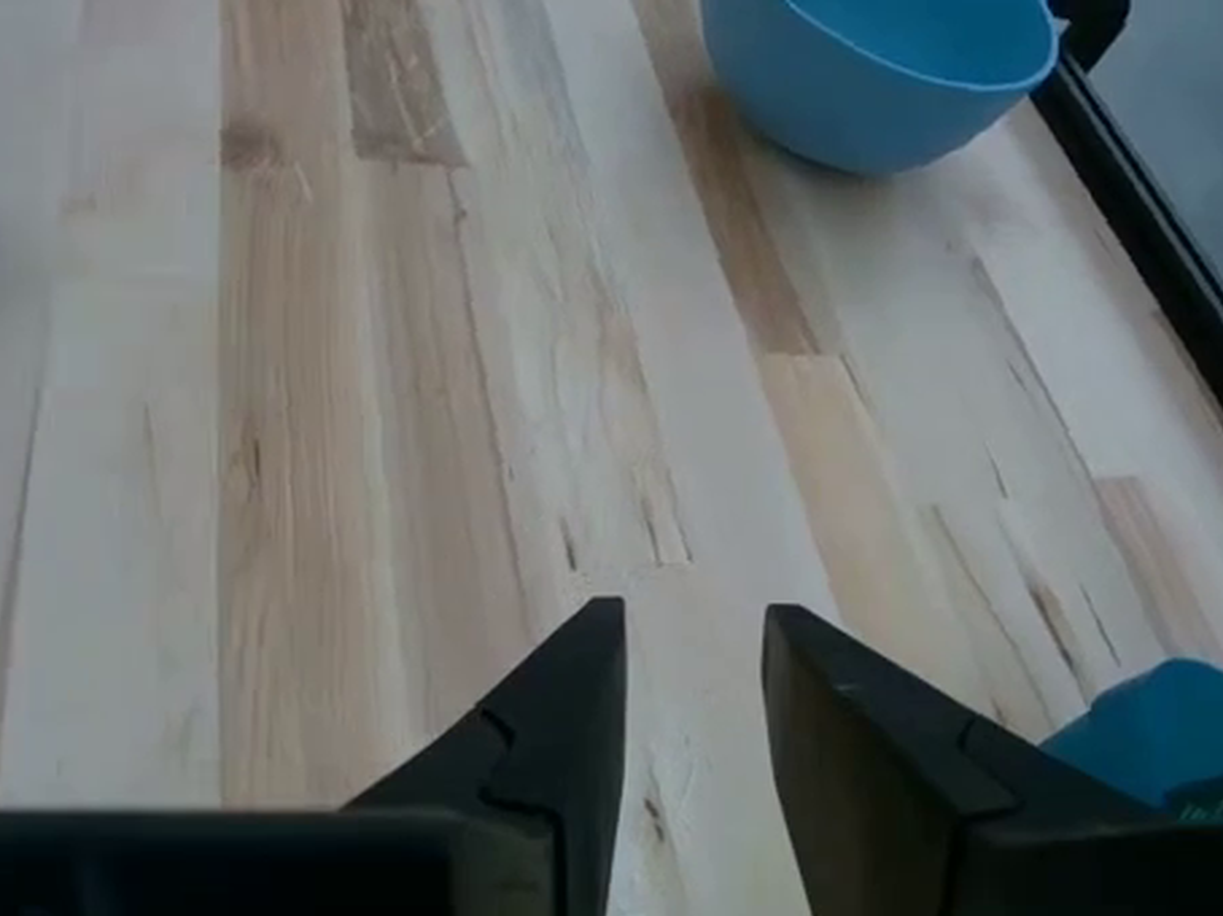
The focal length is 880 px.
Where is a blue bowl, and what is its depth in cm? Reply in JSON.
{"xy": [871, 82], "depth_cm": 31.4}
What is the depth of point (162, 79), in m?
0.302
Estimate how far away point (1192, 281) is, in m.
0.400
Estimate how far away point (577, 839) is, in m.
0.066
